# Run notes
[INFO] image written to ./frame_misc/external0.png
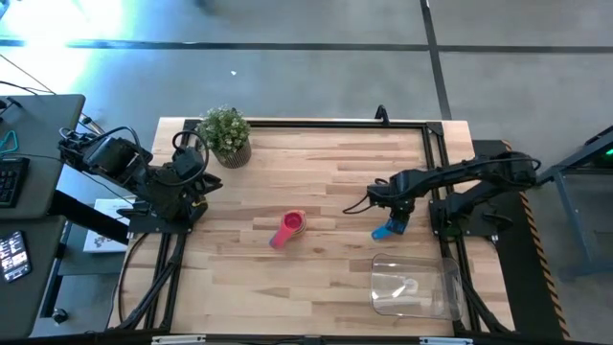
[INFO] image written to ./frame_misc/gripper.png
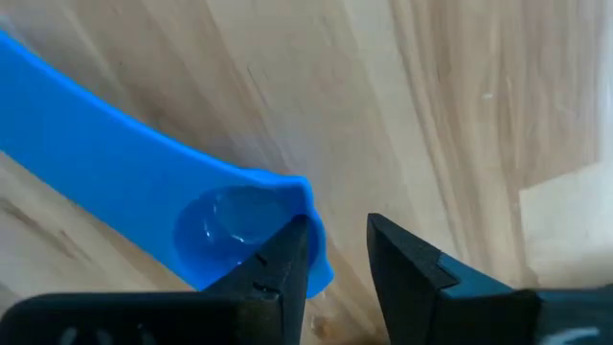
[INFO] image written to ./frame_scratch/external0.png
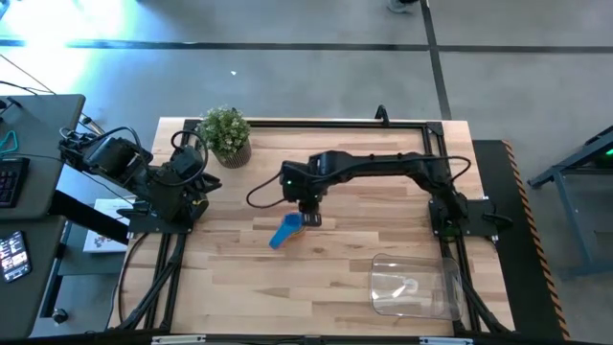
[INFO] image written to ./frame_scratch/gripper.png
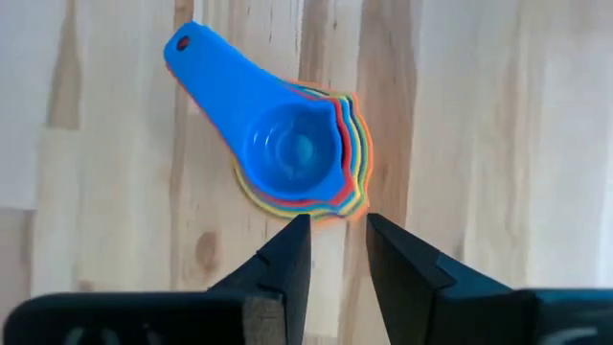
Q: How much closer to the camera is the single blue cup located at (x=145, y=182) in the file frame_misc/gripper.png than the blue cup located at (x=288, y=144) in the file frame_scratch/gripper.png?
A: 8.6 centimetres.
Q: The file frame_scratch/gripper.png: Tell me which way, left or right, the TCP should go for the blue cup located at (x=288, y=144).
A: Left.
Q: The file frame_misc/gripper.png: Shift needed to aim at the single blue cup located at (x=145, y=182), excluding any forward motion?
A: Left 6.3 centimetres and up 1.9 centimetres.
